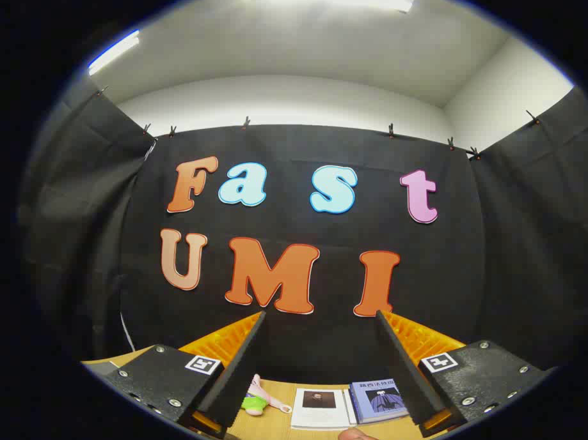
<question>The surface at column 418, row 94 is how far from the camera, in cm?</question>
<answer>~127cm.</answer>
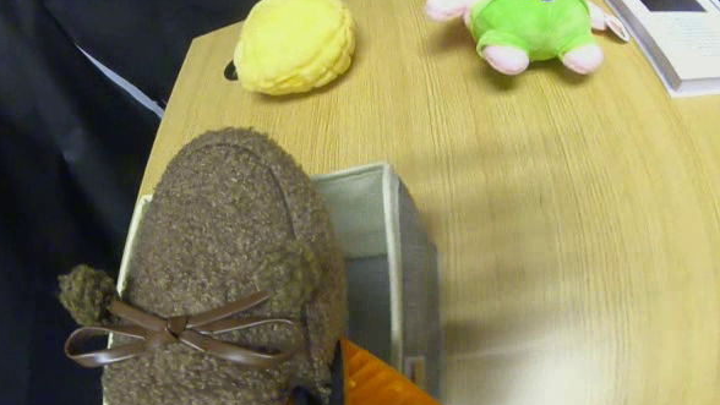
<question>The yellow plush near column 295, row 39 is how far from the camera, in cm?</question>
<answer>~41cm.</answer>
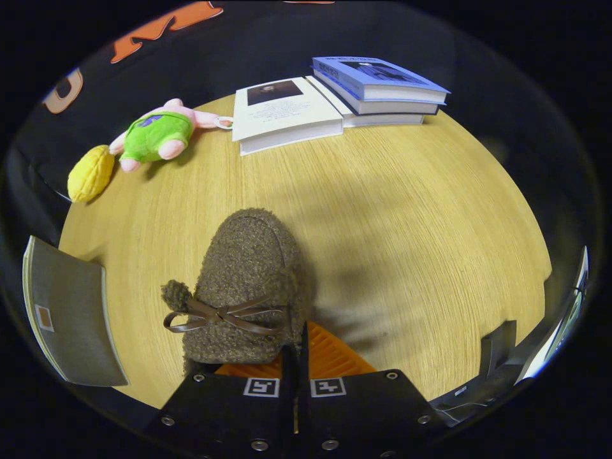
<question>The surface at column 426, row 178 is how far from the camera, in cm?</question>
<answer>~24cm.</answer>
